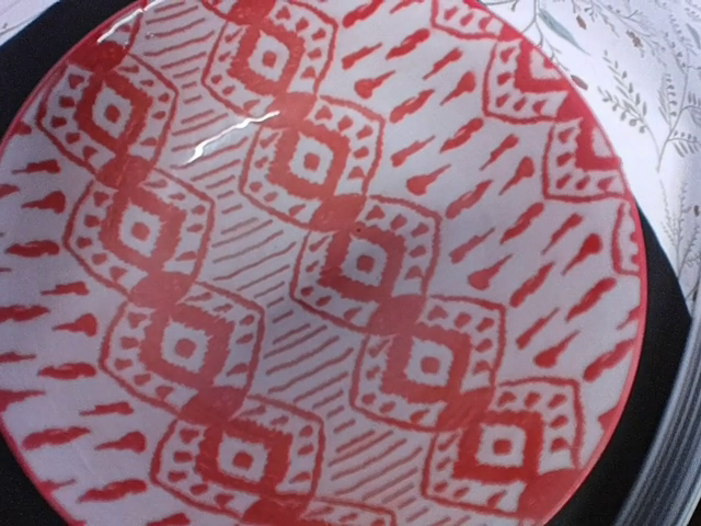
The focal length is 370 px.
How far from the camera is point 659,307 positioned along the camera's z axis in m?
0.115

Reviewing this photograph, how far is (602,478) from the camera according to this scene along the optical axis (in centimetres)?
10.0

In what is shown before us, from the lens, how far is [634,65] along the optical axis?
14.1 centimetres

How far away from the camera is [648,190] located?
125 mm

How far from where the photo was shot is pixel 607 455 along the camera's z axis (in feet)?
0.332

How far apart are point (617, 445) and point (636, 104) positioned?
0.154m

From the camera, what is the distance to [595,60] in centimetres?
13.6

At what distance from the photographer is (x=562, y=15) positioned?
140 mm

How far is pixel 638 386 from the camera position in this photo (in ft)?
0.352

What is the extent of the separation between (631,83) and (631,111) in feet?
0.069

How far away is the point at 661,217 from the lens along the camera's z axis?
12.3 cm

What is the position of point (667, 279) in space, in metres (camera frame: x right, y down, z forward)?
(0.135, 0.009, 0.117)

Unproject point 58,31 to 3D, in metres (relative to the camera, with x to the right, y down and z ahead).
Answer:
(-0.131, -0.103, 0.112)

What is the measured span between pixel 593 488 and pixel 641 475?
27mm

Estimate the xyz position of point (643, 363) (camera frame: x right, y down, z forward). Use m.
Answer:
(0.115, 0.041, 0.109)
